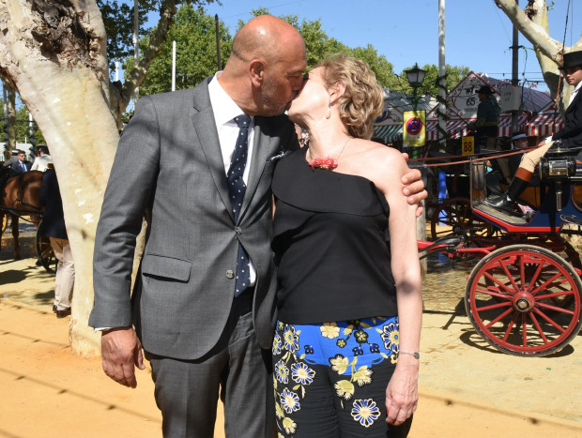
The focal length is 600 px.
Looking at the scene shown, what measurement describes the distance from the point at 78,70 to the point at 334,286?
3.99 metres

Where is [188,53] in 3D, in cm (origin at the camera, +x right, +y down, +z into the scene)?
(-857, -1377, 5038)

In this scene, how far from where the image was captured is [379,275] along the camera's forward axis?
2152 mm

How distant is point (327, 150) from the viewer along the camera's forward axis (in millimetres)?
2314

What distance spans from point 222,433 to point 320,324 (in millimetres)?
2195

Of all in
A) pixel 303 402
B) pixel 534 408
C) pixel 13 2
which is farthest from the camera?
pixel 13 2

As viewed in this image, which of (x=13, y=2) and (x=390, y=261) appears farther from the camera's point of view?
(x=13, y=2)

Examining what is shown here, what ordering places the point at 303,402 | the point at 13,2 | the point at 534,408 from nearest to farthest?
the point at 303,402 → the point at 534,408 → the point at 13,2

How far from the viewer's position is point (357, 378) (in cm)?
209

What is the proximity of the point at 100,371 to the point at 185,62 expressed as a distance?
47.8 metres

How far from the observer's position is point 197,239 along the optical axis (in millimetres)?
2203

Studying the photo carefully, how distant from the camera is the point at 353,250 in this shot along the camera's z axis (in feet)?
7.02

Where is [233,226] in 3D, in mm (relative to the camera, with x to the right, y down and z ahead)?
(-216, 28, 2266)

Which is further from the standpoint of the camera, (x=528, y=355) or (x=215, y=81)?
(x=528, y=355)

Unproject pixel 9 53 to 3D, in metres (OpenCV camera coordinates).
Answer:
(-2.39, -1.41, 5.14)

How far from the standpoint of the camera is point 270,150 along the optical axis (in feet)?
7.95

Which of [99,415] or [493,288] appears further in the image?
[493,288]

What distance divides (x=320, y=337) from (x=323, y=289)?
6.6 inches

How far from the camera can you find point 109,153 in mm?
5340

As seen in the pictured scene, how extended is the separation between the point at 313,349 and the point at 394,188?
639mm

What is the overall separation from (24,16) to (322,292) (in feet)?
13.9

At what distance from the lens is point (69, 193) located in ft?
17.6

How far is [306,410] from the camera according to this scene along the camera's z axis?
84.2 inches
